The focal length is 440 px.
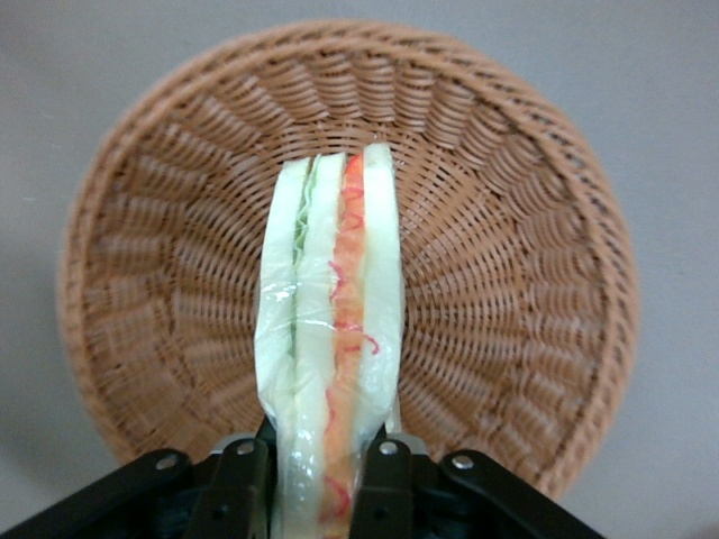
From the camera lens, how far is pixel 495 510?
0.306ft

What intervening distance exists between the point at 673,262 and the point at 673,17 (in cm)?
13.5

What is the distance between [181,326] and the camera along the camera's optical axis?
10.57 inches

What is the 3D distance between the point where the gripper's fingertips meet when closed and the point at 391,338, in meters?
0.045

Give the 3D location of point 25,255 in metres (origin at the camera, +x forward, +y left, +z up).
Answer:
(0.281, 0.219, 0.013)

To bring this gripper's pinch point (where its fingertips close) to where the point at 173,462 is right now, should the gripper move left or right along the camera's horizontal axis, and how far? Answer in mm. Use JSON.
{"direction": "left", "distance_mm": 36}

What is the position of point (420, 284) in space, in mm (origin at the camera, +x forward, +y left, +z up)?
(254, -34, -5)

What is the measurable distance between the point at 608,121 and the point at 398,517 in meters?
0.249

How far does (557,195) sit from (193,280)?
0.207 m

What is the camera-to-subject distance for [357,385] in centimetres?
13.3

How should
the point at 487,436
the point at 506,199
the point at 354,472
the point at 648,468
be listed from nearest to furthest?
the point at 354,472
the point at 506,199
the point at 487,436
the point at 648,468

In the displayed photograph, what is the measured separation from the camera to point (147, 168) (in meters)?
0.222

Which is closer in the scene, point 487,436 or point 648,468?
point 487,436

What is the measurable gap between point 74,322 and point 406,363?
18.5 centimetres

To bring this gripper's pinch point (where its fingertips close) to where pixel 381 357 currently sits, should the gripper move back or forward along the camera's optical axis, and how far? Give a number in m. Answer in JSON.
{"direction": "back", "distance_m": 0.026}

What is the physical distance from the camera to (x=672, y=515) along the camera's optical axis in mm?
293

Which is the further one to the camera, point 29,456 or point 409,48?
point 29,456

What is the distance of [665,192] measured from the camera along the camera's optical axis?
9.94 inches

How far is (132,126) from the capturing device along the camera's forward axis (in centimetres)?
20.6

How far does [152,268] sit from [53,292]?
8.6cm

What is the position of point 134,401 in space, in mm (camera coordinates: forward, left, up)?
(250, 132, -73)

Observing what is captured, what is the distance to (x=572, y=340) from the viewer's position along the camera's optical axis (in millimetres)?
229

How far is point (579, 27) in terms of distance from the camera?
0.781 ft

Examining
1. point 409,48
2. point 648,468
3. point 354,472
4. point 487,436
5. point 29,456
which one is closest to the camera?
point 354,472

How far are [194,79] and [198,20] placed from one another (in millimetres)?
74

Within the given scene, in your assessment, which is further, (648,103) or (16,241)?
(16,241)

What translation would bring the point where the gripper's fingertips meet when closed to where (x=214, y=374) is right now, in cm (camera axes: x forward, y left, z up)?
(10.8, 8.1, -1.0)
